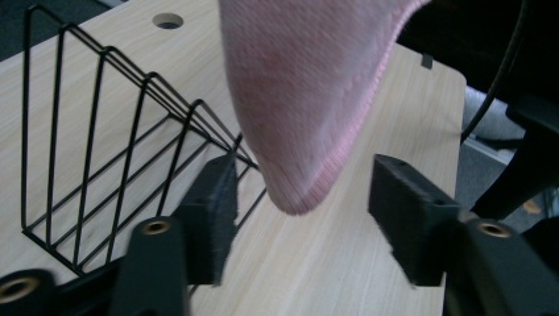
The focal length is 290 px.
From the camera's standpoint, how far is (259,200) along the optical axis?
0.326 meters

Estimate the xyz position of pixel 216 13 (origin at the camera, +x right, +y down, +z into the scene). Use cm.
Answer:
(-11.5, -26.4, 52.1)

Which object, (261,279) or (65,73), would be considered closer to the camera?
(261,279)

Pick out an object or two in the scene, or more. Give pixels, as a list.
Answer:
- hem (299, 198)

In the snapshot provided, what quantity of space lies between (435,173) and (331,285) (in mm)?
232

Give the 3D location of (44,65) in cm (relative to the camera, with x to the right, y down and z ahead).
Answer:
(-31.3, -12.4, 37.8)

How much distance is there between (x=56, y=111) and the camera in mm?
191

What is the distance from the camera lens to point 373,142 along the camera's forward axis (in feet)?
1.361

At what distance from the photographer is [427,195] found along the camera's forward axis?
7.5 cm

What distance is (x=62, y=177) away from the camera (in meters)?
0.300

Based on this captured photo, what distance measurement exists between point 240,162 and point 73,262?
0.621ft

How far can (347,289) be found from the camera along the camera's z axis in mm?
292

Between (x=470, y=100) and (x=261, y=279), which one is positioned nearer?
(x=261, y=279)

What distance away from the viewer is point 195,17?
0.503 m

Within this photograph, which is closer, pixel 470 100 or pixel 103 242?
pixel 103 242

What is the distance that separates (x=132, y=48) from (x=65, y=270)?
0.321 metres

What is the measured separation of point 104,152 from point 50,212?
0.347 ft

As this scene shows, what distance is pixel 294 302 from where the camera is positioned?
27.6 centimetres
